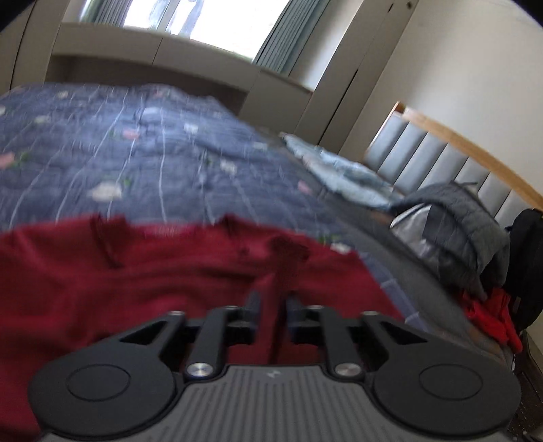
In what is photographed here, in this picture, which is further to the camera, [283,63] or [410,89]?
[283,63]

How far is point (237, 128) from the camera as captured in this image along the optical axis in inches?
26.82

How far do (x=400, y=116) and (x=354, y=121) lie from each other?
638 millimetres

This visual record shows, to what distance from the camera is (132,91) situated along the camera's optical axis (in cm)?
72.5

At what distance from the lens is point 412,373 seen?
0.172 ft

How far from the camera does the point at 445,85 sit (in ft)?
4.140

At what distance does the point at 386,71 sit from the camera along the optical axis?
1.702m

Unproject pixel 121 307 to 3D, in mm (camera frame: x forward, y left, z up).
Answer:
(122, 89, -42)

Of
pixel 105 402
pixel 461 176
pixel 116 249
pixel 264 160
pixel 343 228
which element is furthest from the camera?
pixel 461 176

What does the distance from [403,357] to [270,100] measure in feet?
5.988

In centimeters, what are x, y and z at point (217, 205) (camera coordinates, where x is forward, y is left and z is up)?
(27.5, 6.3, 3.2)

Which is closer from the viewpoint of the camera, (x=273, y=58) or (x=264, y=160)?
(x=264, y=160)

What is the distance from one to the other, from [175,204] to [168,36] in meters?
1.463

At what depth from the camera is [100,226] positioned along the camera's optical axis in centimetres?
15.5

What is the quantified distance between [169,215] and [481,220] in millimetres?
713

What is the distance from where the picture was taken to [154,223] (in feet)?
0.677

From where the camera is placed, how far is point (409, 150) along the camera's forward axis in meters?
1.362

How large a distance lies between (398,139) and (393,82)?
2.352 feet

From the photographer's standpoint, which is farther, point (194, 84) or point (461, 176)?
point (194, 84)

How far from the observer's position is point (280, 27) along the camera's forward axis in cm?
158.1

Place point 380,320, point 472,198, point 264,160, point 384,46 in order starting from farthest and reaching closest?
point 384,46
point 472,198
point 264,160
point 380,320

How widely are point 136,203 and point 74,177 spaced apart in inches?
3.86

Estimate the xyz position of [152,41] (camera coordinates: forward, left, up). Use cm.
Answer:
(100.3, 70.7, 111.6)
